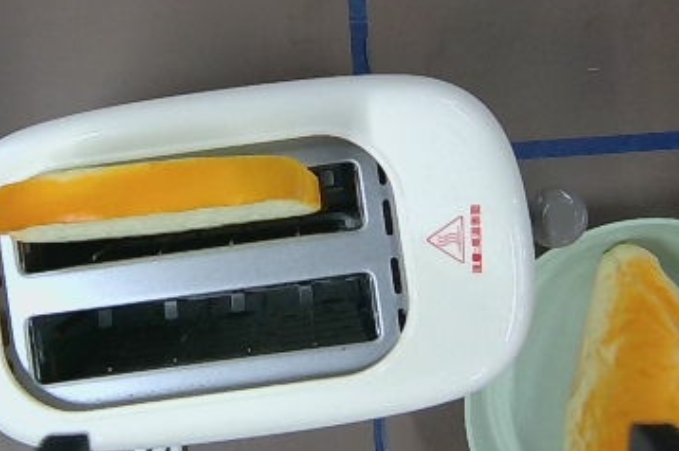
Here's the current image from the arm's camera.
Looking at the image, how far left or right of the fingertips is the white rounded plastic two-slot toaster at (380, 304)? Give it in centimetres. 2.2 centimetres to the right.
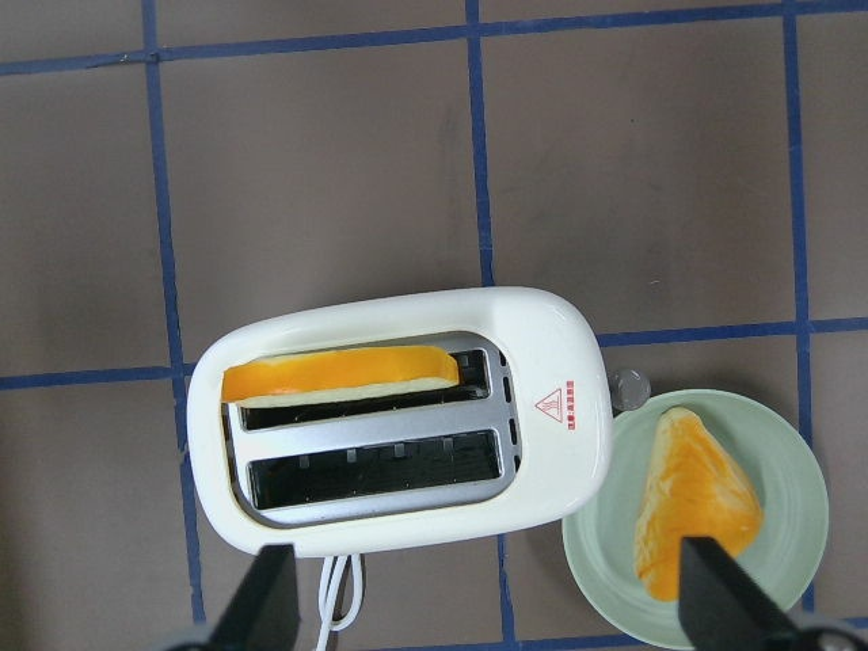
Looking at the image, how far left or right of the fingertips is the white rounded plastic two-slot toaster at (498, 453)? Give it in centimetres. 2.0 centimetres to the right.
